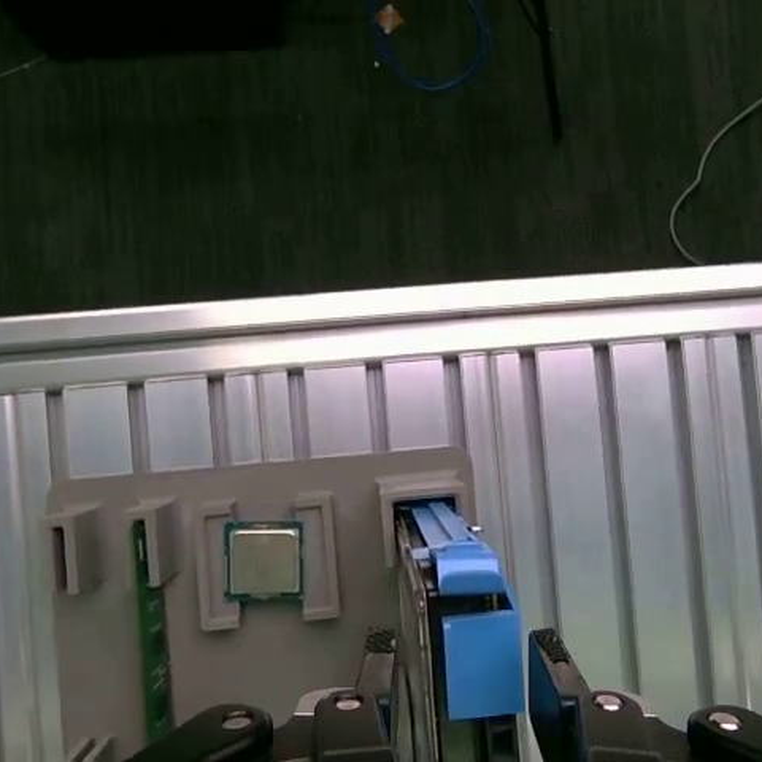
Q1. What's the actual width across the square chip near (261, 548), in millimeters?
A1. ~35 millimeters

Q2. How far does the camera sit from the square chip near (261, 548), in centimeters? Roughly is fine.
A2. ~29 centimeters

